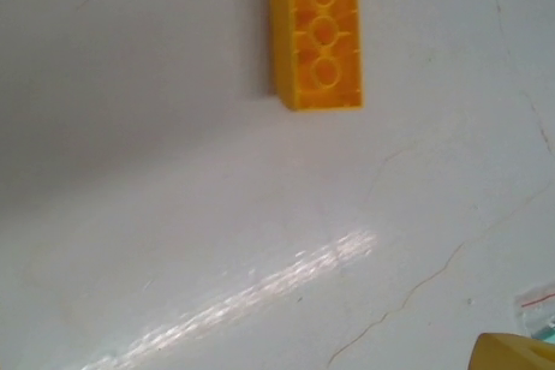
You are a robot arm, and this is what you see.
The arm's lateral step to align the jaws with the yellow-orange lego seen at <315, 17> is 0.03 m right.
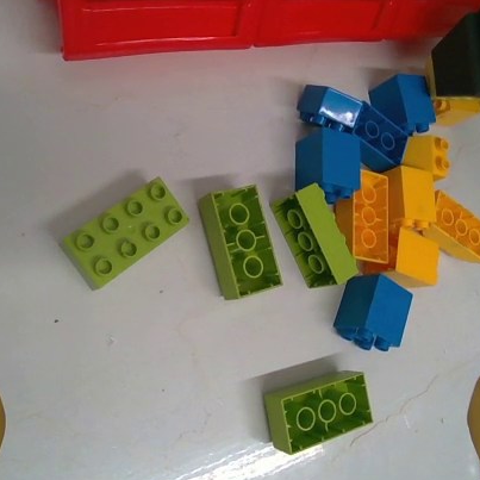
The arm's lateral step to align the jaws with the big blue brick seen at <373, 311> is 0.09 m right.
